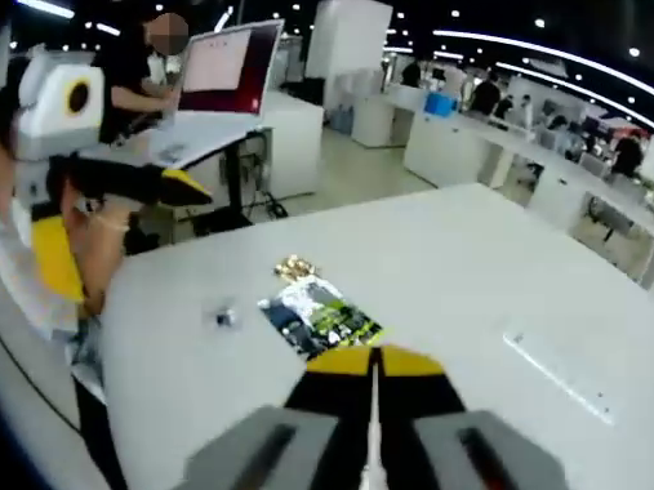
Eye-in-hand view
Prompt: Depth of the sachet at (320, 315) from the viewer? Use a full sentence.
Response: From the viewpoint of this photo, the sachet at (320, 315) is 0.387 meters away.

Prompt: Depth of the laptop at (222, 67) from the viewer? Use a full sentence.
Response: From the viewpoint of this photo, the laptop at (222, 67) is 0.528 meters away.

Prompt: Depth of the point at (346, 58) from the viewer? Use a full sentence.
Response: From the viewpoint of this photo, the point at (346, 58) is 3.845 meters away.

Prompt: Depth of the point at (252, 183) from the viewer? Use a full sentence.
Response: From the viewpoint of this photo, the point at (252, 183) is 2.294 meters away.

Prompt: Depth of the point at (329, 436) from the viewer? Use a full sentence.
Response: From the viewpoint of this photo, the point at (329, 436) is 0.059 meters away.

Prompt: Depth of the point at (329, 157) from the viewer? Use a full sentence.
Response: From the viewpoint of this photo, the point at (329, 157) is 3.248 meters away.

